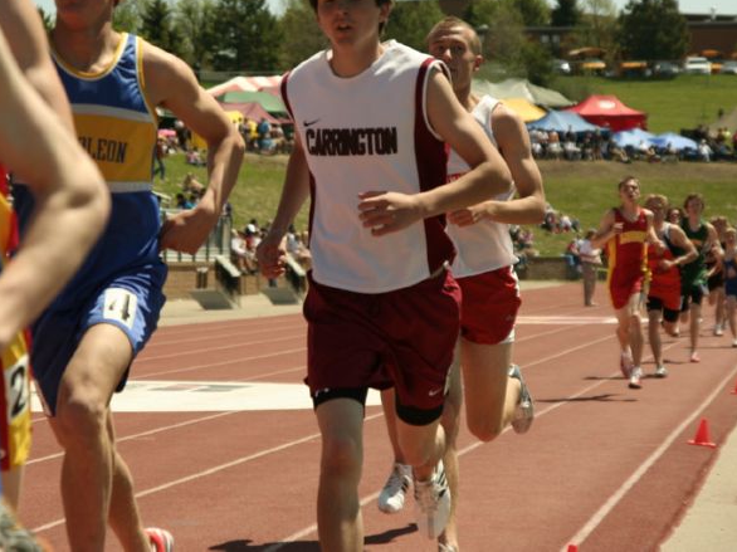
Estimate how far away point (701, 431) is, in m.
12.070
